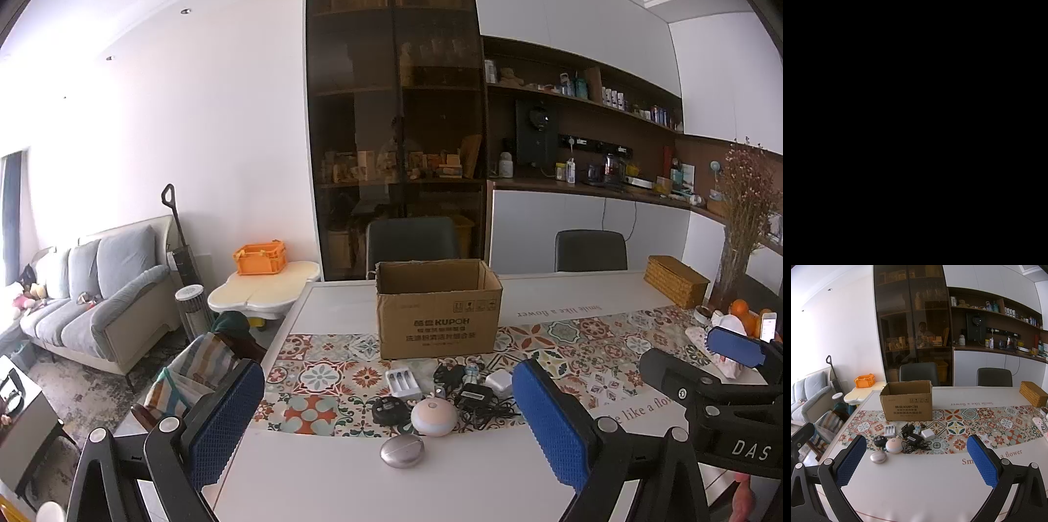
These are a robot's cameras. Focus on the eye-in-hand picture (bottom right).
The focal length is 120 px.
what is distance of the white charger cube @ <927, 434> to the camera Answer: Approximately 455 mm
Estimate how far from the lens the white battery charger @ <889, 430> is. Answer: Approximately 520 mm
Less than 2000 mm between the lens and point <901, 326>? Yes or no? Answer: Yes
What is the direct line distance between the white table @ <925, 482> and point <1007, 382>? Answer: Approximately 1008 mm
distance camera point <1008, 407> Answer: Approximately 599 mm
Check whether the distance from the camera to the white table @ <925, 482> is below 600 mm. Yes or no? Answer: Yes
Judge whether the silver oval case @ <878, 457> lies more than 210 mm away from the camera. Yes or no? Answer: Yes
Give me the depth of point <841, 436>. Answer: Approximately 493 mm
